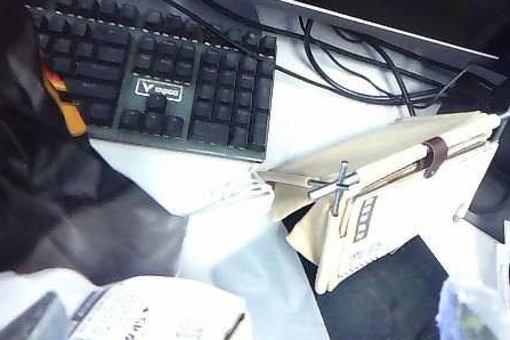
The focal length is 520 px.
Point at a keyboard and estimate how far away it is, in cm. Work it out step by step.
Position in the image: (151, 80)
Opposite edges: (122, 141), (147, 11)
Size in pixels = √((147 - 122)² + (141 - 11)²) = 132 px
Physical size ≈ 13.4 cm
Distance = focal length × physical size / size in pixels = 520 × 13.4 / 132 = 52.8 cm
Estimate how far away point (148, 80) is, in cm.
50.3
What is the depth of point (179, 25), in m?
0.529
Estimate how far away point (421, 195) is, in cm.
47.9
